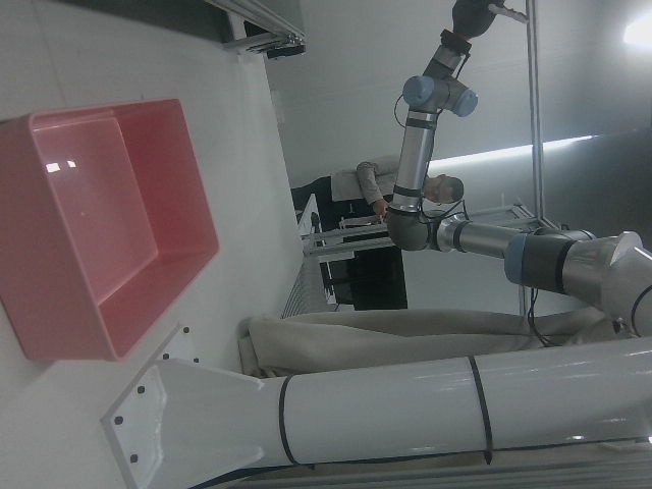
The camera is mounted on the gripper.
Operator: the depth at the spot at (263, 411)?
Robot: Estimated at 64.2 cm.
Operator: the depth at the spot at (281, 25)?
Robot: Estimated at 108.0 cm.
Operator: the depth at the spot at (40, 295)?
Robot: Estimated at 44.0 cm.
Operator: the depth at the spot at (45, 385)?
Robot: Estimated at 49.1 cm.
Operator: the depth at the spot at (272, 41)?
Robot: Estimated at 127.4 cm.
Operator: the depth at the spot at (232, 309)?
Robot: Estimated at 105.0 cm.
